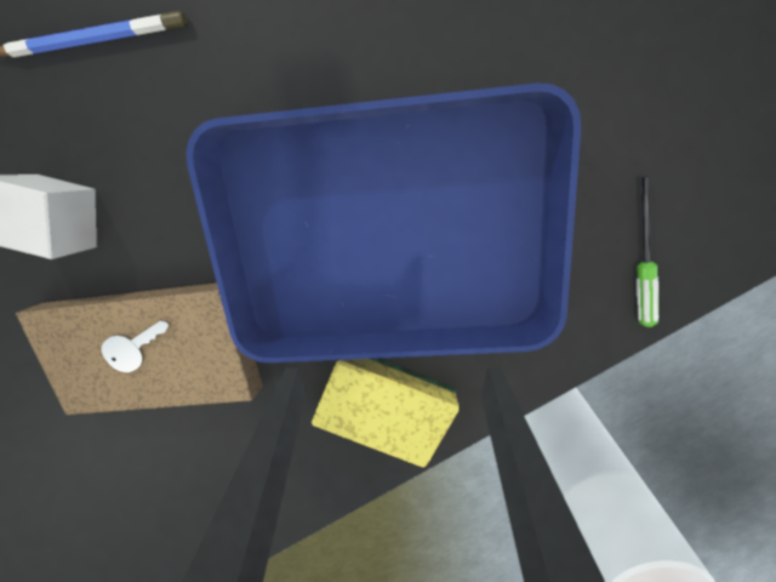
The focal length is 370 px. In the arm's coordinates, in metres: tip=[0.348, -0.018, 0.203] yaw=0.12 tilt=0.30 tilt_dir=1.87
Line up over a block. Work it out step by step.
Block: pixel (46, 216)
Where the gripper would land: (403, 276)
Gap right in the image: about -0.209 m
Gap up in the image: about 0.043 m
Image right, in the arm's axes = (cos(yaw), sin(yaw)) = (cos(0.12), sin(0.12)) = (0.993, 0.120)
Image up, in the arm's axes = (-sin(yaw), cos(yaw)) = (-0.120, 0.993)
Move = gap right * image right + gap up * image up = -0.209 * (0.993, 0.120) + 0.043 * (-0.120, 0.993) = (-0.213, 0.018) m
New position = tip + move = (0.348, -0.018) + (-0.213, 0.018) = (0.135, 0.000) m
Length of the move = sqrt((-0.213)^2 + 0.018^2) = 0.214 m
Lined up before the move (within 0.02 m)? 0.214 >= 0.02, so no
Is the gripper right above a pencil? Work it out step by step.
Pencil: pixel (95, 34)
Where the gripper would land: (403, 276)
Gap right in the image: about -0.176 m
Gap up in the image: about 0.141 m
Image right, in the arm's axes = (cos(yaw), sin(yaw)) = (cos(0.12), sin(0.12)) = (0.993, 0.120)
Image up, in the arm's axes = (-sin(yaw), cos(yaw)) = (-0.120, 0.993)
Move = gap right * image right + gap up * image up = -0.176 * (0.993, 0.120) + 0.141 * (-0.120, 0.993) = (-0.192, 0.119) m
New position = tip + move = (0.348, -0.018) + (-0.192, 0.119) = (0.156, 0.101) m
Length of the move = sqrt((-0.192)^2 + 0.119^2) = 0.226 m
Lined up (within 0.02 m)? 0.226 >= 0.02, so no
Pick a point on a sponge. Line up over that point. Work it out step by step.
Sponge: pixel (387, 408)
Where the gripper would land: (403, 276)
Gap right in the image: about -0.010 m
Gap up in the image: about -0.088 m
Image right, in the arm's axes = (cos(yaw), sin(yaw)) = (cos(0.12), sin(0.12)) = (0.993, 0.120)
Image up, in the arm's axes = (-sin(yaw), cos(yaw)) = (-0.120, 0.993)
Move = gap right * image right + gap up * image up = -0.010 * (0.993, 0.120) + (-0.088) * (-0.120, 0.993) = (0.001, -0.089) m
New position = tip + move = (0.348, -0.018) + (0.001, -0.089) = (0.349, -0.107) m
Length of the move = sqrt(0.001^2 + (-0.089)^2) = 0.089 m
Lined up before the move (within 0.02 m)? 0.089 >= 0.02, so no
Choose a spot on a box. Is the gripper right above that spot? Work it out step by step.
Box: pixel (167, 364)
Where the gripper would land: (403, 276)
Gap right in the image: about -0.167 m
Gap up in the image: about -0.062 m
Image right, in the arm's axes = (cos(yaw), sin(yaw)) = (cos(0.12), sin(0.12)) = (0.993, 0.120)
Image up, in the arm's axes = (-sin(yaw), cos(yaw)) = (-0.120, 0.993)
Move = gap right * image right + gap up * image up = -0.167 * (0.993, 0.120) + (-0.062) * (-0.120, 0.993) = (-0.158, -0.082) m
New position = tip + move = (0.348, -0.018) + (-0.158, -0.082) = (0.190, -0.100) m
Length of the move = sqrt((-0.158)^2 + (-0.082)^2) = 0.178 m
Lined up (within 0.02 m)? 0.178 >= 0.02, so no
